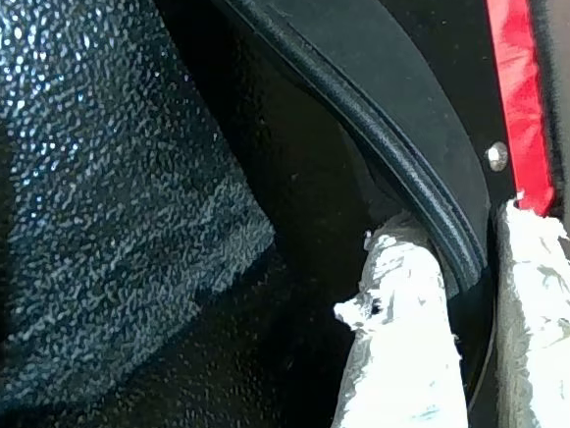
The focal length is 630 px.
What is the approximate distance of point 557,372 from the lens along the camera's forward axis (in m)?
0.08

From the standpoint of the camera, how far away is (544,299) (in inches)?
3.94

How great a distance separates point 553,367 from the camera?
0.09 m

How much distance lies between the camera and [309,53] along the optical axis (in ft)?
0.40
